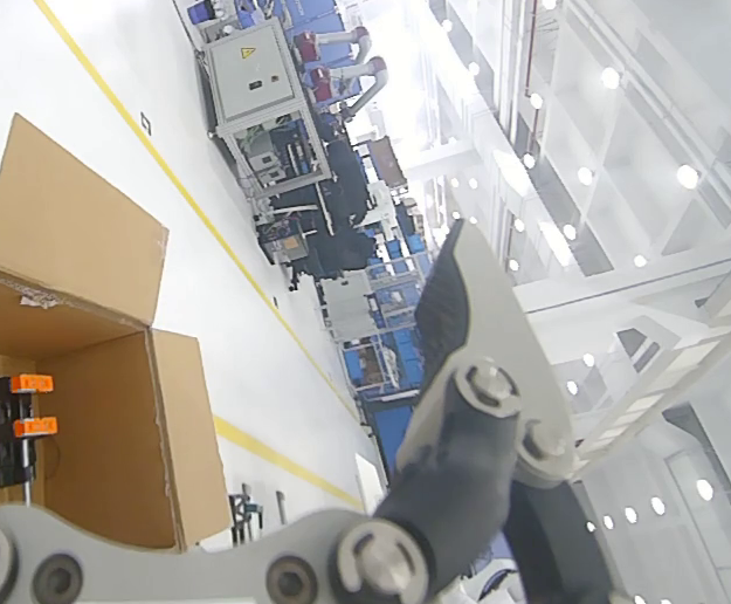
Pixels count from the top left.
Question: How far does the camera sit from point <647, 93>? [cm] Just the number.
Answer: 562.5

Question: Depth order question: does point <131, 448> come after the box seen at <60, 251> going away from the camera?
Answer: Yep.

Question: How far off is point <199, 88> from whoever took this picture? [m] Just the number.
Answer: 4.712

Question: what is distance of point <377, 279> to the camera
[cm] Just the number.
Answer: 726.9

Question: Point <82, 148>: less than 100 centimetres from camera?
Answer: Nope.

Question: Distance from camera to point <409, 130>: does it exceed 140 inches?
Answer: Yep.

